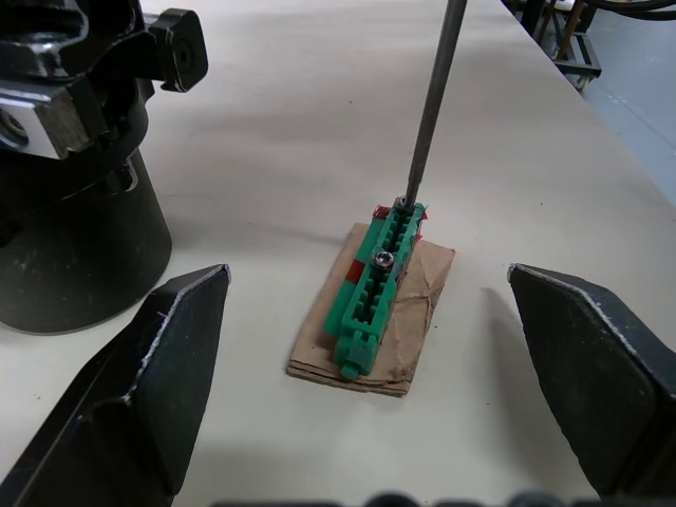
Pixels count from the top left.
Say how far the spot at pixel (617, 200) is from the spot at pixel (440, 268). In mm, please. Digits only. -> 75
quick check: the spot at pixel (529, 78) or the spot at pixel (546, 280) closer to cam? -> spot at pixel (546, 280)
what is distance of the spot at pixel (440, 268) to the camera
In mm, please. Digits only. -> 113
